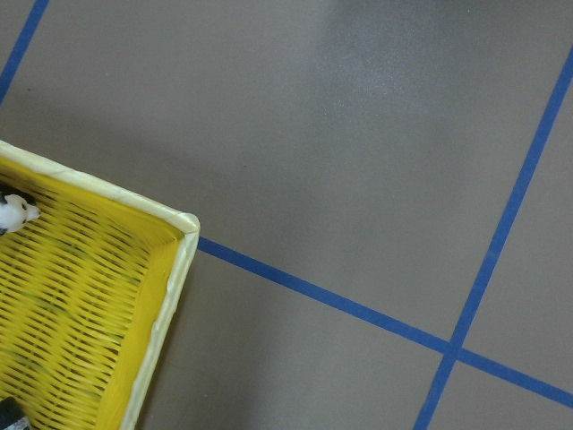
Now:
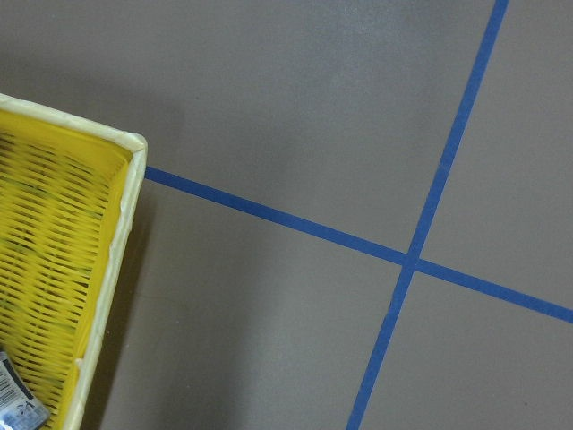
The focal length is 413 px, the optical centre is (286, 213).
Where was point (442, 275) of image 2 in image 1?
[484, 367]
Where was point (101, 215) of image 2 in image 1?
[139, 281]
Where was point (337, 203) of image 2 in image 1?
[379, 284]
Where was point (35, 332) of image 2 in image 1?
[58, 397]
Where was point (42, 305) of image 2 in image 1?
[68, 368]
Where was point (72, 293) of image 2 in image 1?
[100, 359]
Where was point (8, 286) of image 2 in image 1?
[35, 345]
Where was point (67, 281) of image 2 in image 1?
[97, 346]
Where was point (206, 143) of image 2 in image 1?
[250, 213]
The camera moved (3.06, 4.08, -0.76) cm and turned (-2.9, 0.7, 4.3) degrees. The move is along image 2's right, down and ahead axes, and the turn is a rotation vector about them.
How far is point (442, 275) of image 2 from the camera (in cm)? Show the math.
In image 1: (484, 367)
Lens distortion: small
Without the rotation = (484, 367) rotated by (2.9, -0.7, -4.3) degrees = (485, 328)
Parallax in y = 328 − 275 = 53 px
Pixels from centre = 328 − 213 = 115 px
Depth = (focal length × move down − pixels from centre × move ahead) / parallax = (413 × 4.08 − 115 × (-0.76)) / 53 = (1685.04 − (-87.4)) / 53 = 1772.44 / 53 = 33.4 cm
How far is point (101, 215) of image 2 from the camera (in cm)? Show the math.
In image 1: (139, 281)
Lens distortion: small
Without the rotation = (139, 281) rotated by (2.9, -0.7, -4.3) degrees = (139, 271)
Parallax in y = 271 − 215 = 56 px
Pixels from centre = 271 − 213 = 58 px
Depth = (focal length × move down − pixels from centre × move ahead) / parallax = (413 × 4.08 − 58 × (-0.76)) / 56 = (1685.04 − (-44.08)) / 56 = 1729.12 / 56 = 30.9 cm
